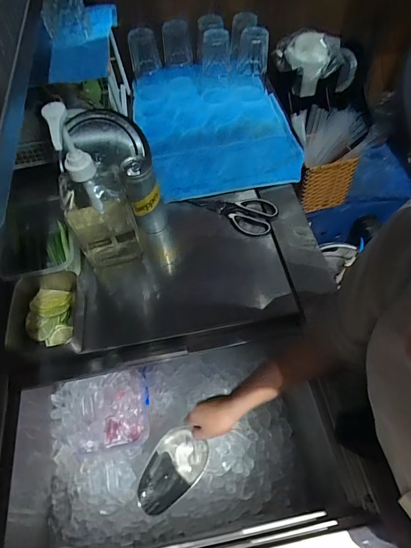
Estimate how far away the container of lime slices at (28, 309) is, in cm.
58.4
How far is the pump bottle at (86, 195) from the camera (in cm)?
57.0
